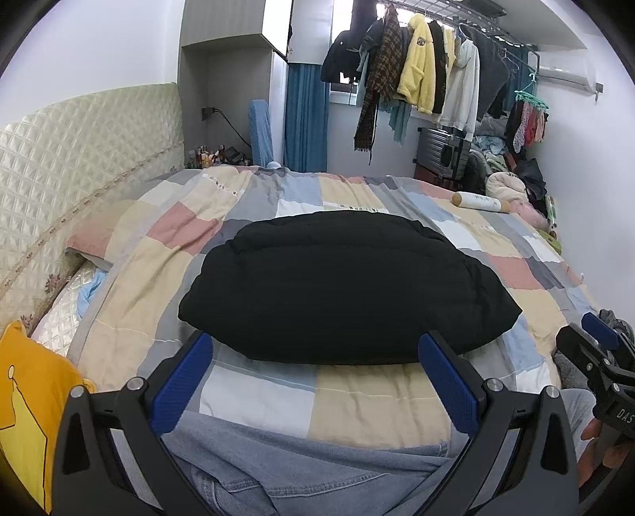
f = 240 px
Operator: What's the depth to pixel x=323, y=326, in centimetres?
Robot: about 30.6 centimetres
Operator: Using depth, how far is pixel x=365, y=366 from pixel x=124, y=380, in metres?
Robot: about 0.408 metres
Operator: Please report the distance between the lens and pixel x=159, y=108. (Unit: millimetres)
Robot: about 764 millimetres
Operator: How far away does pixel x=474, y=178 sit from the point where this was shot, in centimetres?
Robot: about 173.2 centimetres
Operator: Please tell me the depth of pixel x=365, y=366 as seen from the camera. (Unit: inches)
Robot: about 14.3 inches
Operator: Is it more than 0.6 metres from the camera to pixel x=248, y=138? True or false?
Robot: true
